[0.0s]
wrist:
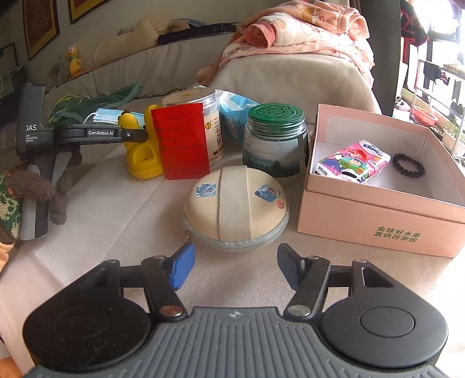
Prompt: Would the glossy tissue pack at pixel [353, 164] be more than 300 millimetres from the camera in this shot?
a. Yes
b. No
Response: b

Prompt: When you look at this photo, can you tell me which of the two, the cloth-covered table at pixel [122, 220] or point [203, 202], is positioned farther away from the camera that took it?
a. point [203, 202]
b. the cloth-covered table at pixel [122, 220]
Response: b

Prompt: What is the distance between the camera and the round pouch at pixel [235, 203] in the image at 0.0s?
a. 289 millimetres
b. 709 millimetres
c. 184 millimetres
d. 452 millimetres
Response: c

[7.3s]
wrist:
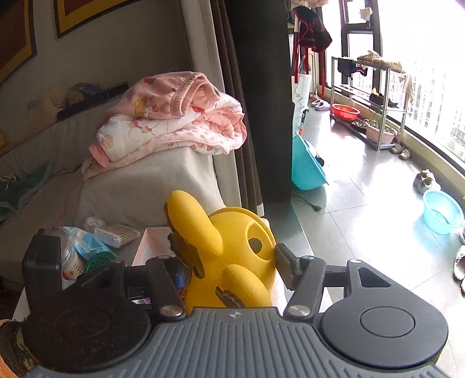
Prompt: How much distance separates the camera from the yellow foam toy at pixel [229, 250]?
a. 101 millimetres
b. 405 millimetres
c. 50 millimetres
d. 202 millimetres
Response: a

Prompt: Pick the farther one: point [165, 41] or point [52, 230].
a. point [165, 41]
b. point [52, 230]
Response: a

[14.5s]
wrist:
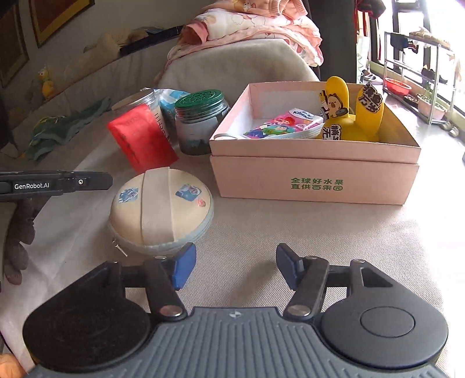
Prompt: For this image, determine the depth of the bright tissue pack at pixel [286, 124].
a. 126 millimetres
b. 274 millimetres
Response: b

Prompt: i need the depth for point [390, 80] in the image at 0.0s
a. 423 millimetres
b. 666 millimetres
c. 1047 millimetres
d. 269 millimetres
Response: b

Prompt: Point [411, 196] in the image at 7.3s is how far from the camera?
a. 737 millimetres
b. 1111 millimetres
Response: b

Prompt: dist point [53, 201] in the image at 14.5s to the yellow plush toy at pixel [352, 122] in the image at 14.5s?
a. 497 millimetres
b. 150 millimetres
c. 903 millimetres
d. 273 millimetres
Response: a

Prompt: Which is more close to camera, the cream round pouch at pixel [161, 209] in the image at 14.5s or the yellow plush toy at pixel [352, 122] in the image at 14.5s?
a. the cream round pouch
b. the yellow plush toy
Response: a

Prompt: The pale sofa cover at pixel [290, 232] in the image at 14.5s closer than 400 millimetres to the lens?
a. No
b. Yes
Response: b

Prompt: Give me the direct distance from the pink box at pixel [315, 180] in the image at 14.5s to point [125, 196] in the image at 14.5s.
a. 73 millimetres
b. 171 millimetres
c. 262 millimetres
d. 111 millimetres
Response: b

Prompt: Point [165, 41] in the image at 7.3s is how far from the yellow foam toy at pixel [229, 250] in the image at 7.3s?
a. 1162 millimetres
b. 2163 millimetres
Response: a

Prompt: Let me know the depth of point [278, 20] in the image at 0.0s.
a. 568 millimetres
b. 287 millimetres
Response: b

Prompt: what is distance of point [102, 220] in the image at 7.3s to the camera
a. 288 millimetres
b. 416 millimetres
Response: b

